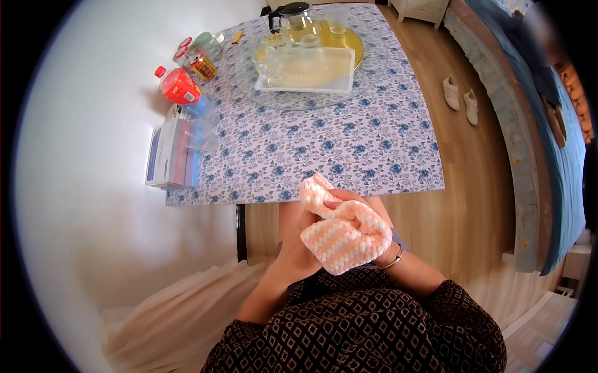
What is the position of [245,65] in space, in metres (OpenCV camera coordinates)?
(-0.207, -0.407, 0.517)

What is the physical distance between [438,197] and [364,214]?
98.3 cm

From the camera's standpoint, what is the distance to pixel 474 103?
0.899m

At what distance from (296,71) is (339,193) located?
0.379 meters

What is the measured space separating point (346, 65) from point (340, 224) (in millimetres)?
421

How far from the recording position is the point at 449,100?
37.09 inches

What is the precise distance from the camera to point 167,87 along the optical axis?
0.388 metres

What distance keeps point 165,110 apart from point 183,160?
8.93 inches

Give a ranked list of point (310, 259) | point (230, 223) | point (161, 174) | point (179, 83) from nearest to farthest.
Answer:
point (310, 259), point (179, 83), point (161, 174), point (230, 223)

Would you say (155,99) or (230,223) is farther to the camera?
(230,223)

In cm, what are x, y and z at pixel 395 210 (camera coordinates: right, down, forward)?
(46.2, 12.3, 92.7)

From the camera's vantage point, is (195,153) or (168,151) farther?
(195,153)

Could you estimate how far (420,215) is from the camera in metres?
0.918

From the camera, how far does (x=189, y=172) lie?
1.559 ft

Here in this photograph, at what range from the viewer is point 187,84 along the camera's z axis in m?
0.385

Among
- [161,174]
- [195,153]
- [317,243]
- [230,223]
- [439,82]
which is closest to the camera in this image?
[317,243]

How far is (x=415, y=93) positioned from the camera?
1.374 ft

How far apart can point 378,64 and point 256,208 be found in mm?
926

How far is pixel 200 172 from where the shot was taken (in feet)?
1.588

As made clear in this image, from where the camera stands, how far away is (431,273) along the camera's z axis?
0.823 ft

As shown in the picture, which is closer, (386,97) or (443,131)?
(386,97)

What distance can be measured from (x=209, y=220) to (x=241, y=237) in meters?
0.311

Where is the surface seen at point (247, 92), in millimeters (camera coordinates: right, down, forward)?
(-179, -281, 493)
